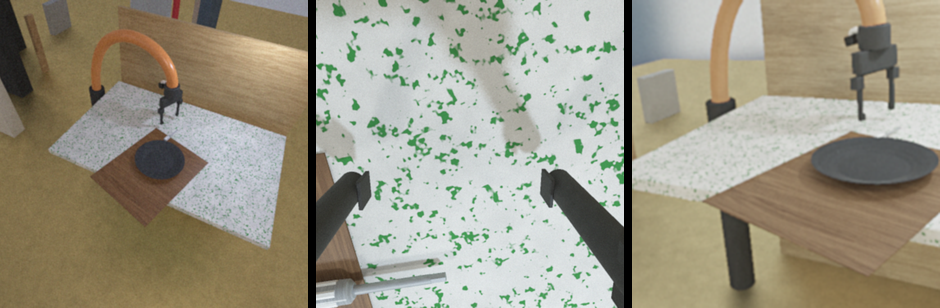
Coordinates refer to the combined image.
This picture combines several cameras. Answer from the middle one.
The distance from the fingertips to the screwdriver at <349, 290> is 10.4 cm.
